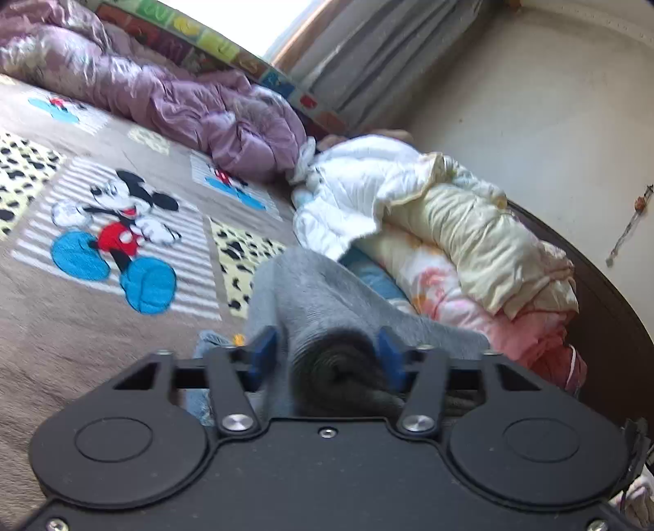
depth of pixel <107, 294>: 11.1 in
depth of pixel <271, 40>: 45.7 in
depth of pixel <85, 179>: 15.5 in
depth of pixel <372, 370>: 5.3 in
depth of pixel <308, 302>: 5.8 in
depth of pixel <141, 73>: 28.5 in
